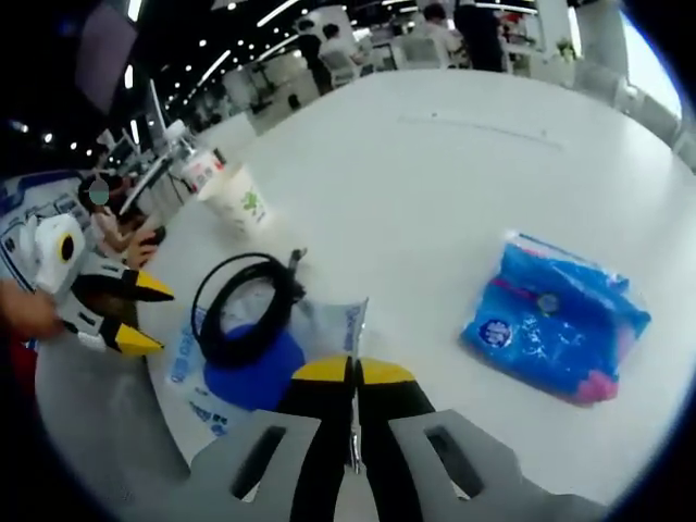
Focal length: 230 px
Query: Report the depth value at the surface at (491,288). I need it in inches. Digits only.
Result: 4.9
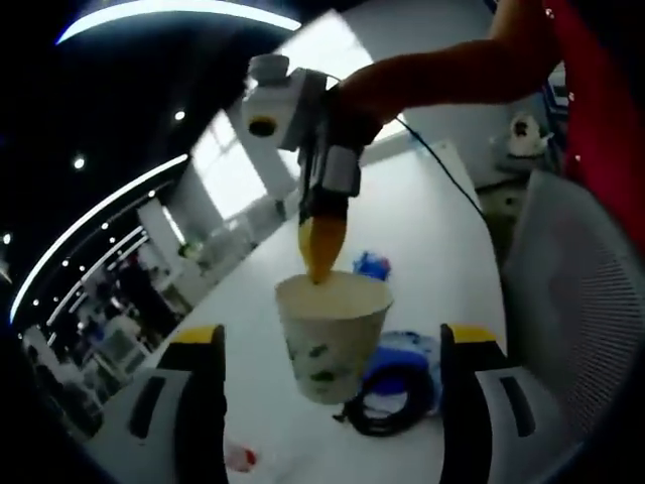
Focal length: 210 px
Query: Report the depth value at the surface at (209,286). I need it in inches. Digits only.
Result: 105.7
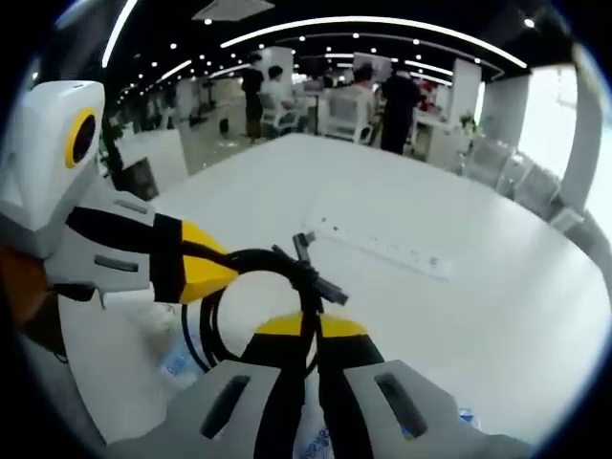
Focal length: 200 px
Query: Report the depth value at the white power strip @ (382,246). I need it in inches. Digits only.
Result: 14.0
